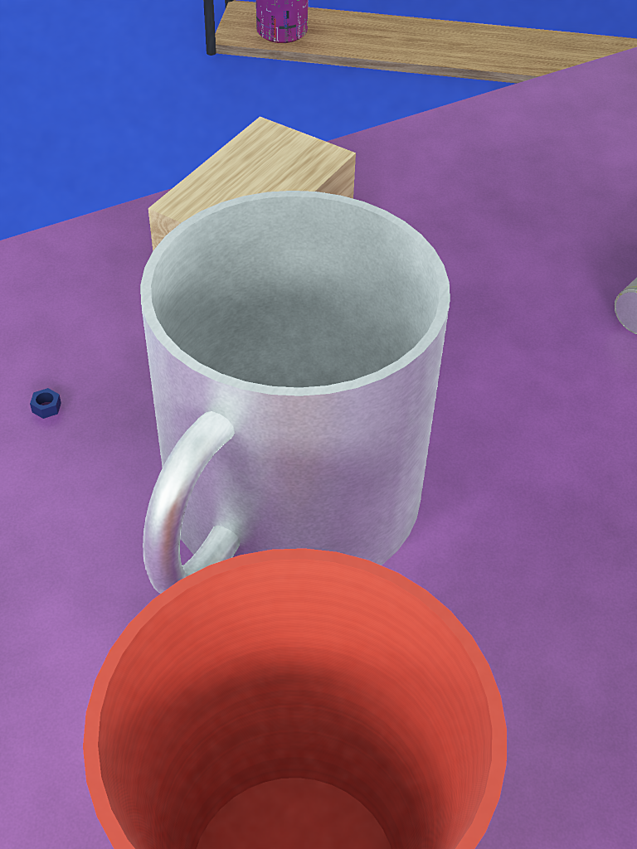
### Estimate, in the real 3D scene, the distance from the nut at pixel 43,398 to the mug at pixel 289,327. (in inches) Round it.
4 inches

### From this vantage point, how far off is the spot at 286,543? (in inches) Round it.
13 inches

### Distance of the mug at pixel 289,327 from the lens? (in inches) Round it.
15 inches

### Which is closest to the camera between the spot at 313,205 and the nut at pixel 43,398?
the spot at 313,205

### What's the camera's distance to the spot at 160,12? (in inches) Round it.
79 inches

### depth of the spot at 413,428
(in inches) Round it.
13 inches

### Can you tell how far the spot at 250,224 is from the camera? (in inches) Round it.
14 inches

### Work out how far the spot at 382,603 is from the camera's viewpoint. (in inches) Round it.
10 inches

